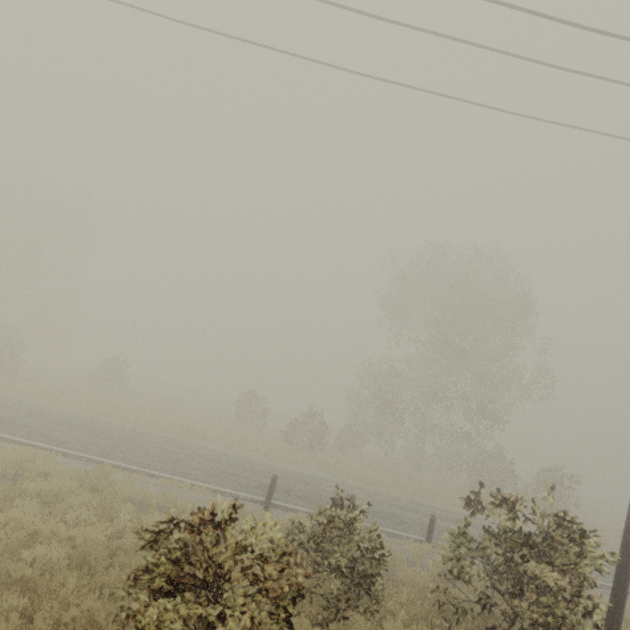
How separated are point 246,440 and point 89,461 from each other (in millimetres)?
11041

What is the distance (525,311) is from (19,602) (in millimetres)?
30816

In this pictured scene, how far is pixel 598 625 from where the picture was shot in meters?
5.61

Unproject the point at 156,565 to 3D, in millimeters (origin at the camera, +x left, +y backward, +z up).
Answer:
(1527, -4021, -2440)

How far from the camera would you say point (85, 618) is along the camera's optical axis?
4941 mm

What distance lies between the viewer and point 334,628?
623cm

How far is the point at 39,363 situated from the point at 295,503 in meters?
34.8

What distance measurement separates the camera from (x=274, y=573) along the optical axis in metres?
4.15

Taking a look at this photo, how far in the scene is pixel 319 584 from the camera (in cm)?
696

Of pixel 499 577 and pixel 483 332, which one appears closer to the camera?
pixel 499 577

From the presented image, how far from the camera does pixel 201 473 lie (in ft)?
45.5

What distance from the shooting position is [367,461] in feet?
93.7

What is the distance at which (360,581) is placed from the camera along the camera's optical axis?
693 cm

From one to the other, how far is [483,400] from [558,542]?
23.9m

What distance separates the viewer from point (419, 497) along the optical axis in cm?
2214

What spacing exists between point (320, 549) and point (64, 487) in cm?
549

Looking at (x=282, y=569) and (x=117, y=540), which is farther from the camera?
(x=117, y=540)

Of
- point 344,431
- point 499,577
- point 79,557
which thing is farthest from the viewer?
point 344,431

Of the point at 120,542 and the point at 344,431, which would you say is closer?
the point at 120,542

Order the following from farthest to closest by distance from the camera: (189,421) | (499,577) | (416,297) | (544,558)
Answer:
(416,297), (189,421), (499,577), (544,558)

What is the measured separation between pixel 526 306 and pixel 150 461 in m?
26.2

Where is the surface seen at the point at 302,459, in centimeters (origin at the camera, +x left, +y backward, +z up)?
(66, -2347, -822)
